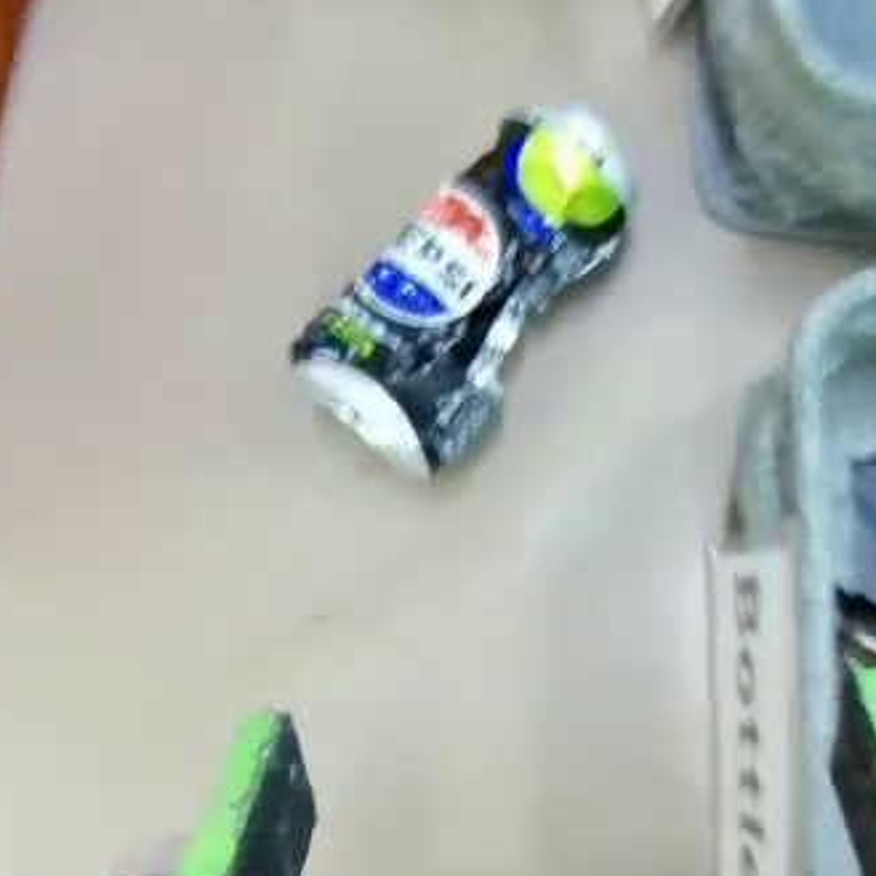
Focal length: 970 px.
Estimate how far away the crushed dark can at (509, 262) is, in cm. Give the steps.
Real size: about 12.6 cm
Edges: (351, 427), (617, 151)
Size in pixels = sqrt((617 - 351)^2 + (427 - 151)^2) = 383 px
Depth = focal length * real size / size in pixels = 970 * 12.6 / 383 = 31.9 cm
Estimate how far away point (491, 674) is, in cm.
32.5
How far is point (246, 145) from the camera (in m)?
0.387
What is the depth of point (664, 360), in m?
0.332
